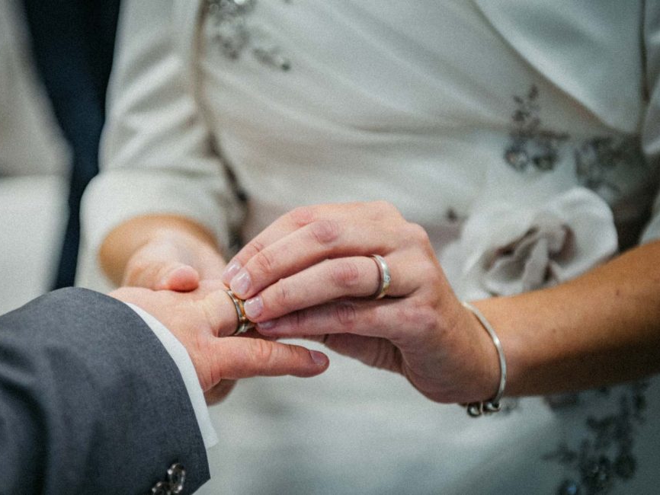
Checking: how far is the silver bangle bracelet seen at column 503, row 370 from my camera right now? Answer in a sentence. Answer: From the lens, the silver bangle bracelet seen at column 503, row 370 is about 511 mm away.
